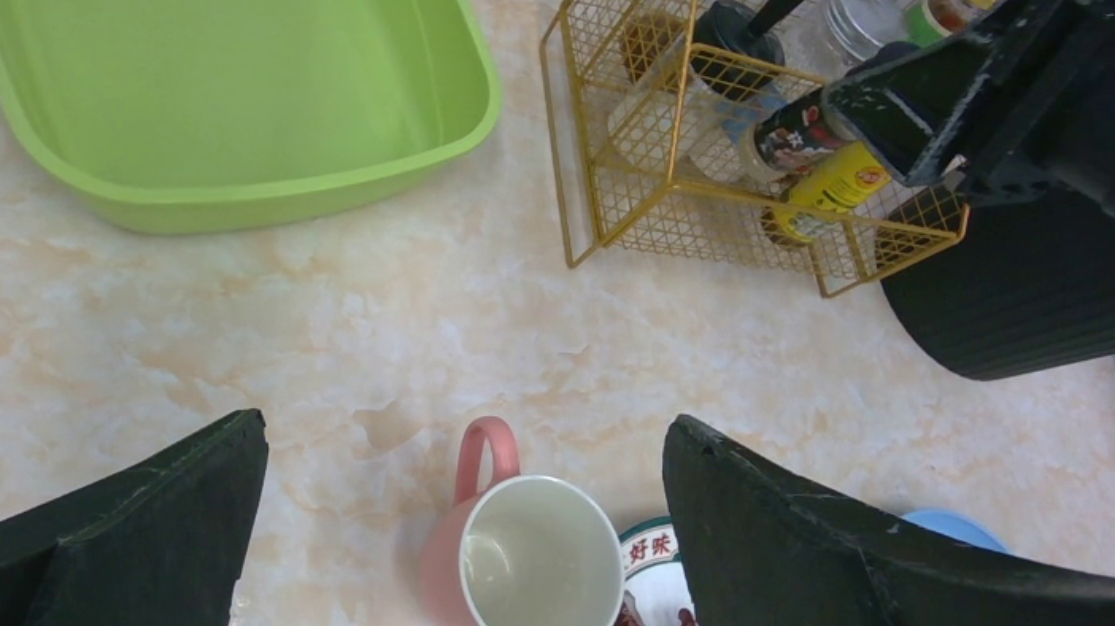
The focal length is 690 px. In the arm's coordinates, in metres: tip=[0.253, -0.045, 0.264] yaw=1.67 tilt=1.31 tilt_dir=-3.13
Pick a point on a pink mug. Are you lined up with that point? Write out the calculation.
Pink mug: pixel (518, 564)
Going straight down, the gripper lands at: (298, 561)
Offset right in the image ~ 0.118 m
Offset up in the image ~ 0.001 m
Image right, in the arm's axes = (cos(yaw), sin(yaw)) = (cos(1.67), sin(1.67)) = (-0.099, 0.995)
Image up, in the arm's axes = (-sin(yaw), cos(yaw)) = (-0.995, -0.099)
Move = offset right * image right + offset up * image up = 0.118 * (-0.099, 0.995) + 0.001 * (-0.995, -0.099) = (-0.013, 0.117) m
Target = tip + move = (0.253, -0.045) + (-0.013, 0.117) = (0.240, 0.072) m
Length of the move = sqrt((-0.013)**2 + 0.117**2) = 0.118 m
Lined up (within 0.02 m)? 0.118 >= 0.02, so no
